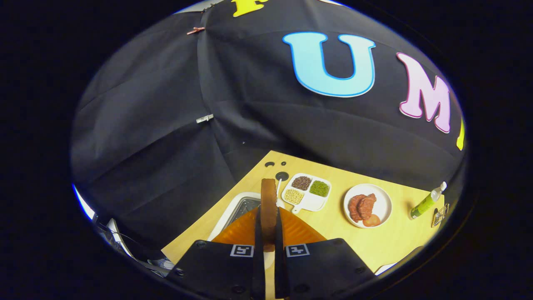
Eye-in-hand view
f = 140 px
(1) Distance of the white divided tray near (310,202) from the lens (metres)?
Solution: 0.401 m
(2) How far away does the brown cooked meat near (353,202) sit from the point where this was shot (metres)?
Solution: 0.362 m
